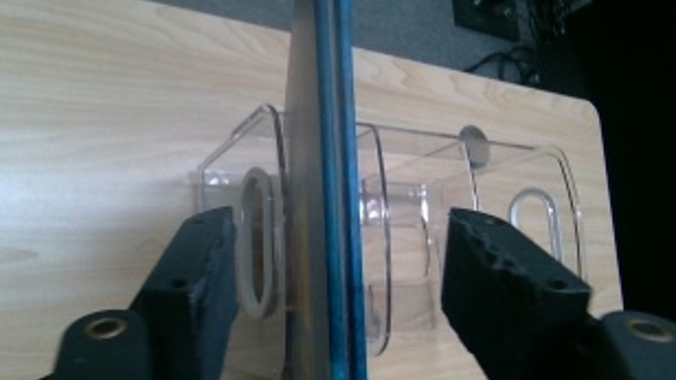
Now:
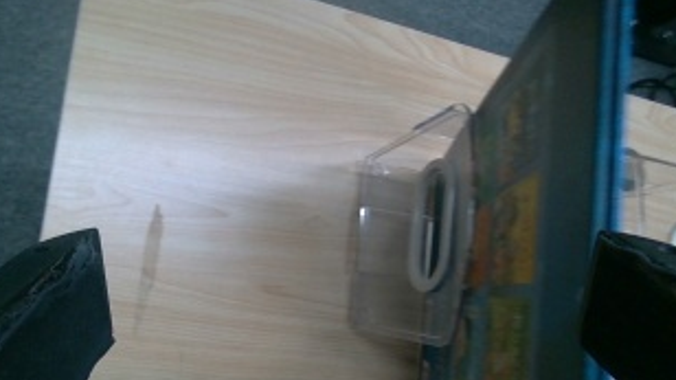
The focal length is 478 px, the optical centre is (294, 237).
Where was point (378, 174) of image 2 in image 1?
[217, 184]
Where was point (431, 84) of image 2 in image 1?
[264, 79]
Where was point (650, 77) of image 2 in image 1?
[498, 52]
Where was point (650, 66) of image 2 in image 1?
[497, 41]
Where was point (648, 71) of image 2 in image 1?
[495, 45]
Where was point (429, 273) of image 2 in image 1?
[258, 297]
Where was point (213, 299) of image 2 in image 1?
[32, 356]
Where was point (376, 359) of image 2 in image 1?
out of view
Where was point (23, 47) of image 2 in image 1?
out of view
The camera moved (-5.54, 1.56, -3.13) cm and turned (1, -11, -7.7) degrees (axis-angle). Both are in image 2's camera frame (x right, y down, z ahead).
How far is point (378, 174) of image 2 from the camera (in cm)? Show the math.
In image 1: (217, 184)
Lens distortion: small
Without the rotation = (217, 184) rotated by (-1, 11, 7.7) degrees = (316, 189)
Shift in x = 316 - 378 = -62 px
Pixels from centre = 316 - 294 = 22 px
Depth = (focal length · move right - pixels from centre · move ahead) / shift = (478 · (-5.54) - 22 · (-3.13)) / (-62) = (-2648.12 - (-68.86)) / (-62) = -2579.26 / (-62) = 41.6 cm
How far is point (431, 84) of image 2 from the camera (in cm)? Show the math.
In image 1: (264, 79)
Lens distortion: small
Without the rotation = (264, 79) rotated by (-1, 11, 7.7) degrees = (377, 90)
Shift in x = 377 - 431 = -54 px
Pixels from centre = 377 - 294 = 83 px
Depth = (focal length · move right - pixels from centre · move ahead) / shift = (478 · (-5.54) - 83 · (-3.13)) / (-54) = (-2648.12 - (-259.79)) / (-54) = -2388.33 / (-54) = 44.2 cm
